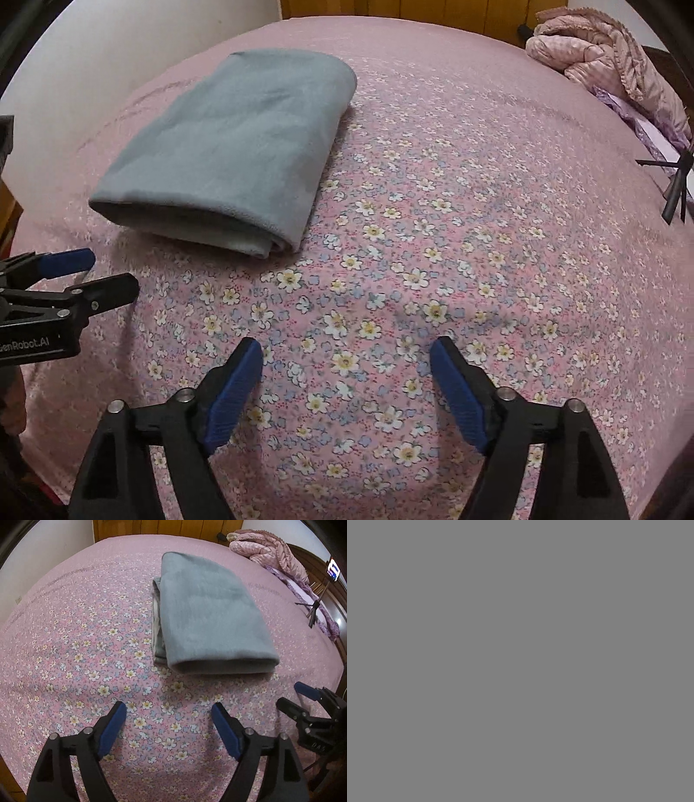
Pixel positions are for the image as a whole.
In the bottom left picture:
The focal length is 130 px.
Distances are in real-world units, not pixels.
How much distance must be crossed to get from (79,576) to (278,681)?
460 mm

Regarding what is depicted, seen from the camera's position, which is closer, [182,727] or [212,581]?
[182,727]

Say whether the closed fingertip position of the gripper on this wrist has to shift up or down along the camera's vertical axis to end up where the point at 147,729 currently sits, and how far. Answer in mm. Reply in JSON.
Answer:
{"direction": "down", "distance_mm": 22}

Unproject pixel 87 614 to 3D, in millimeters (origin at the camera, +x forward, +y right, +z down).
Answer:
(156, -116, -77)

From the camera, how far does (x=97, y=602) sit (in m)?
0.17

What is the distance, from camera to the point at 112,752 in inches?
3.87

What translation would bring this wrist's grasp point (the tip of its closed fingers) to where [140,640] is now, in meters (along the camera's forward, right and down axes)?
(0.016, -0.031, -0.066)

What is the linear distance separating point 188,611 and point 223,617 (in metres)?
0.04

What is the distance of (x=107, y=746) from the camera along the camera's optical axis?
66 mm

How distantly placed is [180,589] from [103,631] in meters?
0.10

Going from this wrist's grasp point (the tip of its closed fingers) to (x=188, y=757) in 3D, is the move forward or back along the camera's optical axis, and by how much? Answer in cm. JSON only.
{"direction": "back", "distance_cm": 2.6}

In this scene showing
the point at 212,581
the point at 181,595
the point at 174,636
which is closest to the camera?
the point at 174,636

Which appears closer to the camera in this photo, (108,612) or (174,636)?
(174,636)

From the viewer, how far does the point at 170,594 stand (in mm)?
118

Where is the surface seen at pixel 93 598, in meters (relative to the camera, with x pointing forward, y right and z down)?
(0.173, -0.123, -0.114)

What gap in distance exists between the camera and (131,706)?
11.8 cm

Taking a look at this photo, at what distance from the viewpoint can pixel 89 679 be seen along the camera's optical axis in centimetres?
12.0

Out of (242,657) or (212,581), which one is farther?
(212,581)

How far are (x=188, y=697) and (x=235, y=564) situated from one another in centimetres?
57.2

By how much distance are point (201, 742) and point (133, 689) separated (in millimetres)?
84

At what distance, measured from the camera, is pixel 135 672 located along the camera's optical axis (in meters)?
0.13

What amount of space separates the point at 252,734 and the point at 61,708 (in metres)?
0.17

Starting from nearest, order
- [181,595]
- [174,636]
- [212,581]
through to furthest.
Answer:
1. [174,636]
2. [181,595]
3. [212,581]

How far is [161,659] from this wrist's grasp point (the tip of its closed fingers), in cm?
4.3

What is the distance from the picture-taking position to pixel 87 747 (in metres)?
0.05

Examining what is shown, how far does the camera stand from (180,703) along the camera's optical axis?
0.406 ft

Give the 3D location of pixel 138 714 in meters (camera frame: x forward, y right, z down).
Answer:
(0.116, -0.027, 0.043)
